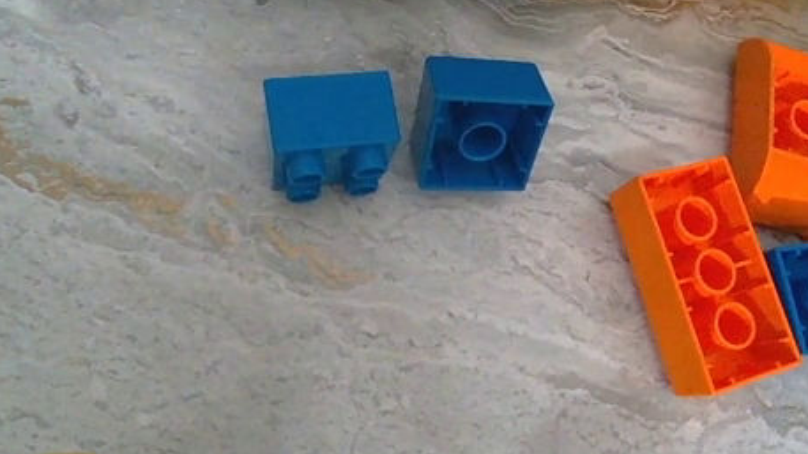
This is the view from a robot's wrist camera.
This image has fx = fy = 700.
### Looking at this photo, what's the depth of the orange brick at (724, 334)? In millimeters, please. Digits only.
197

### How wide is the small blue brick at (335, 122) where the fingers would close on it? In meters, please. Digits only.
0.031

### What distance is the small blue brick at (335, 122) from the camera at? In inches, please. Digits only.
6.7

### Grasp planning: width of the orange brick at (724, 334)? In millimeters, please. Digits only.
36

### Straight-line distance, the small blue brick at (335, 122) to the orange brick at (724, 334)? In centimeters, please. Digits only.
12.3

